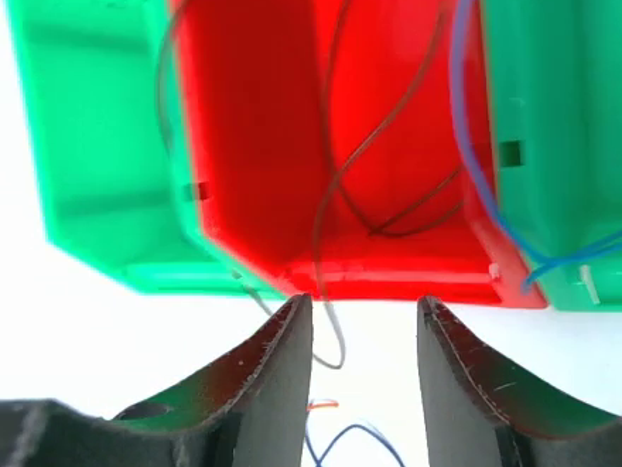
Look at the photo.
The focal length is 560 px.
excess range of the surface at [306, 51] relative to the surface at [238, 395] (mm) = 178
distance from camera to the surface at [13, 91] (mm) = 462
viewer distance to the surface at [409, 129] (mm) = 243
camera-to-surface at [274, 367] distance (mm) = 94
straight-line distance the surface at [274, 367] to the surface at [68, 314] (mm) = 416
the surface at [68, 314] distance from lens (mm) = 463
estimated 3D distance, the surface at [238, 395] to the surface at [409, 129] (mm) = 184
